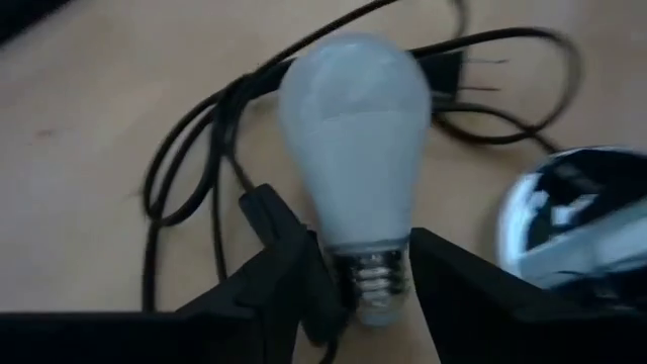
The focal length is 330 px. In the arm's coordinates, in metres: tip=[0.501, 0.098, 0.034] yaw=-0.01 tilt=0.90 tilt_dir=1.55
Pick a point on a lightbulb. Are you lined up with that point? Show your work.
Lightbulb: pixel (353, 152)
Spot straight below the gripper: (356, 244)
Offset right in the picture: about 0.000 m
Offset up in the picture: about 0.029 m
Picture right, in the arm's axes = (cos(yaw), sin(yaw)) = (cos(-0.01), sin(-0.01)) = (1.000, -0.010)
Picture up, in the arm's axes = (-sin(yaw), cos(yaw)) = (0.010, 1.000)
Move = offset right * picture right + offset up * picture up = 0.000 * (1.000, -0.010) + 0.029 * (0.010, 1.000) = (0.000, 0.029) m
Goal = tip + move = (0.501, 0.098) + (0.000, 0.029) = (0.501, 0.127) m
Distance to move = sqrt(0.000^2 + 0.029^2) = 0.029 m
Lined up (within 0.02 m)? 0.029 >= 0.02, so no
